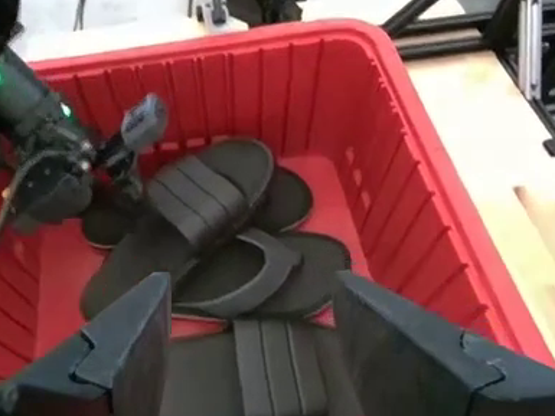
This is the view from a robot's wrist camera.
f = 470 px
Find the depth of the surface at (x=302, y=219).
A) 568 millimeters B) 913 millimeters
A)
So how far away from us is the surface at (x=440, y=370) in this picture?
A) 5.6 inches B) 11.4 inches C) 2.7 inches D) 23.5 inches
C)
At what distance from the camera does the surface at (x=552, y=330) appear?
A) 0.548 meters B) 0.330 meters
A)
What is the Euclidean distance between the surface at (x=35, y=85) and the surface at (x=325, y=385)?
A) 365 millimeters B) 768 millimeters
A)
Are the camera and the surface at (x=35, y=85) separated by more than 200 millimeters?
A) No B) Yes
B)
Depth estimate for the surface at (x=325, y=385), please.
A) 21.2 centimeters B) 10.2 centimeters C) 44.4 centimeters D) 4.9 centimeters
C)
